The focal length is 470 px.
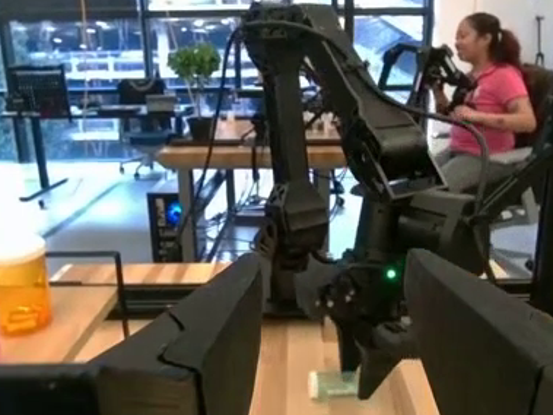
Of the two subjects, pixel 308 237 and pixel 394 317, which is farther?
pixel 308 237

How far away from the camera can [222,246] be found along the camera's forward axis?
2.709 m

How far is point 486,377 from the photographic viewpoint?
7.1 cm

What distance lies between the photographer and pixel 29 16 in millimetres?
4001

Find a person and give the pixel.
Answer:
(482, 84)

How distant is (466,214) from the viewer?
0.395 m

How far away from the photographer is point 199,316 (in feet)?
0.241

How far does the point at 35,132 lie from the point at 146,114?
96.9 centimetres

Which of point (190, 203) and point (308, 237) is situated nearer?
point (308, 237)

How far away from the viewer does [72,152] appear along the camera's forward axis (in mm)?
4271

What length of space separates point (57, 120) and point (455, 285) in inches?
171.44

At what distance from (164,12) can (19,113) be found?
1450 mm

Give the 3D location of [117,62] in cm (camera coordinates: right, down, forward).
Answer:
(-137.9, -126.2, 408.5)

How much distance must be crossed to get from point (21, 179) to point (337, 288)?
445.8cm

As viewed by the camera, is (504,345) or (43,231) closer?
(504,345)

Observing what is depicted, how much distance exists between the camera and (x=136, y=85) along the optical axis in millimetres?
3987

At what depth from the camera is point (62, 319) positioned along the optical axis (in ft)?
1.270

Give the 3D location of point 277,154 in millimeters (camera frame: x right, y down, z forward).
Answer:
(2, -70, 616)
